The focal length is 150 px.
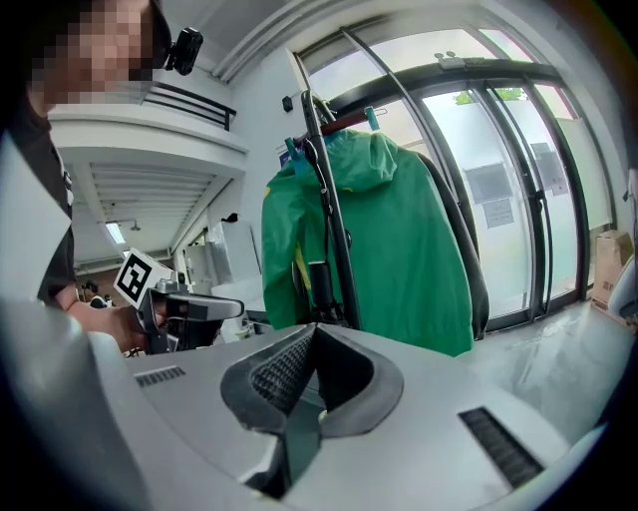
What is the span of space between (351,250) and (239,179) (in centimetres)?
230.9

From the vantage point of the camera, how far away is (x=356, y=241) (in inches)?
13.48

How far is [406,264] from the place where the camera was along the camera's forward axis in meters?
0.302

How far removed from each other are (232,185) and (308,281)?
244.6 centimetres

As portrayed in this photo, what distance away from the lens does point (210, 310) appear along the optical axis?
0.168 metres

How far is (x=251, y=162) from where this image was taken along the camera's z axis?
1.772 meters

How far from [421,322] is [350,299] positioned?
0.214m

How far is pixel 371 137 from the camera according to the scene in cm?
29.8

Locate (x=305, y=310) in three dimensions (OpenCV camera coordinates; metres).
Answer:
(-0.040, 0.164, 0.409)

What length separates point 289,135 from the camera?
4.631ft

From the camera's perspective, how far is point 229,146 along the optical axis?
62.26 inches

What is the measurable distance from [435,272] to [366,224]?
0.190 m

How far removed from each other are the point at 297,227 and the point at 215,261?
186.7 cm

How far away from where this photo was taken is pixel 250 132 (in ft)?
5.624

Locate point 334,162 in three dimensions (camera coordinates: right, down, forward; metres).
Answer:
(0.034, -0.205, 0.309)

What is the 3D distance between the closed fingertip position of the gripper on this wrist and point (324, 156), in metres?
0.240

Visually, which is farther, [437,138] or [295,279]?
[437,138]

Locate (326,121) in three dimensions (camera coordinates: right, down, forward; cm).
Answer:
(1.9, -35.9, 33.3)

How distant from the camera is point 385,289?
0.316 m

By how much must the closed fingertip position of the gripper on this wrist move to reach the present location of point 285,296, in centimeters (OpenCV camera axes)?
(-8.2, 6.3, 27.5)

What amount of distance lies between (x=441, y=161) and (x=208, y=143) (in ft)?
8.074

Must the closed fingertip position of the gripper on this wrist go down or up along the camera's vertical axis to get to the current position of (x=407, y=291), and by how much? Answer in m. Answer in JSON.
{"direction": "down", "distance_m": 0.034}

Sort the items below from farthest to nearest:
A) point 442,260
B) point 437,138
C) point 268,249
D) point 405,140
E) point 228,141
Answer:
1. point 228,141
2. point 405,140
3. point 437,138
4. point 268,249
5. point 442,260

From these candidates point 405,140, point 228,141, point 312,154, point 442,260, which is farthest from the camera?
point 228,141

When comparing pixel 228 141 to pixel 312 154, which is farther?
pixel 228 141

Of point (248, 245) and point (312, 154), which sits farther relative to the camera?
point (248, 245)

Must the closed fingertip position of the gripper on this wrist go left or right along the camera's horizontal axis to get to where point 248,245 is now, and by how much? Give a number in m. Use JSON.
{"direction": "left", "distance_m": 0.891}
